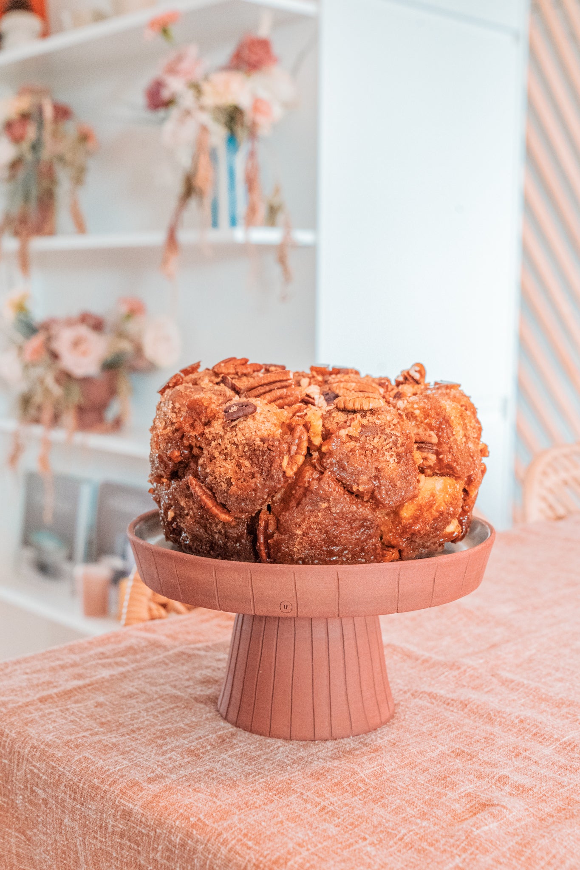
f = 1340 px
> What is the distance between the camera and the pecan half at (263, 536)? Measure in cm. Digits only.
100.4
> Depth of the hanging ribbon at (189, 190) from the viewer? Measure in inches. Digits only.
78.7
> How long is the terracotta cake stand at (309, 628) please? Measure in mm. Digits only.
257
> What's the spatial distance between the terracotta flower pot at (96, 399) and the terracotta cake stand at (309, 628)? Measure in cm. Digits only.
131.9
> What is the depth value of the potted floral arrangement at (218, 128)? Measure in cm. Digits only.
193.3
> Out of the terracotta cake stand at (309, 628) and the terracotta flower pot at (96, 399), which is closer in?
terracotta cake stand
